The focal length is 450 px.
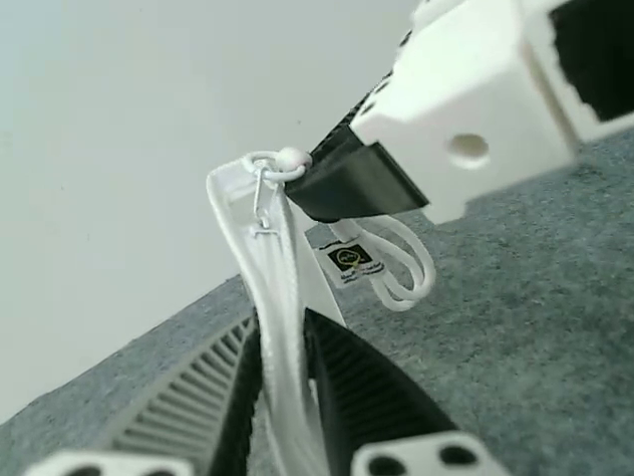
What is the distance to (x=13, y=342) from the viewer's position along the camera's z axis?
46.9 cm

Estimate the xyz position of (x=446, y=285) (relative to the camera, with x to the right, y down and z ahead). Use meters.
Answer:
(0.099, 0.036, 0.345)

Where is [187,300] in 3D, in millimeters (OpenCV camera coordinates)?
(-155, 75, 541)

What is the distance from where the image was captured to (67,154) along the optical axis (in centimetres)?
43.9

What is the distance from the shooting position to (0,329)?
0.460 m

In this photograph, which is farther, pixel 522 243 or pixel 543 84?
pixel 522 243

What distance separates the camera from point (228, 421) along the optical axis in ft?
0.288

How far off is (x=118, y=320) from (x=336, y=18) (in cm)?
42.3

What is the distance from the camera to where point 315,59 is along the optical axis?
0.527m

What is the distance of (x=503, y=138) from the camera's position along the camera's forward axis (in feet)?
0.293

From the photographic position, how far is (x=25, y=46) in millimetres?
397

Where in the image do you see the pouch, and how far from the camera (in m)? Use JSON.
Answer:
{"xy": [279, 298], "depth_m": 0.129}

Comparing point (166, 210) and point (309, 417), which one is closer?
point (309, 417)

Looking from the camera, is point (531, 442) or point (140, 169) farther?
point (140, 169)

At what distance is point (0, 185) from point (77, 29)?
15.9 centimetres

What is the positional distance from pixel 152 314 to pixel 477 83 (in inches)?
19.99

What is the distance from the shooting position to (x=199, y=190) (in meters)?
0.513

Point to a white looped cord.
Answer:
(398,268)

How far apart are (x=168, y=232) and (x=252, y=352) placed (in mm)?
425
